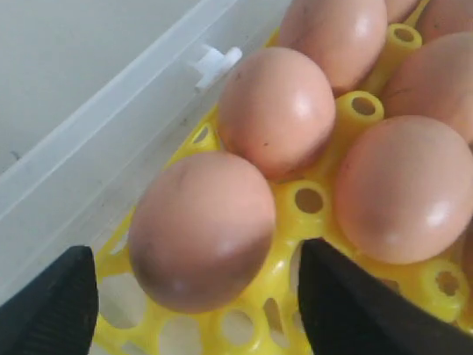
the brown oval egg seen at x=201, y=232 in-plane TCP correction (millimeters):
right by 1, up by 12
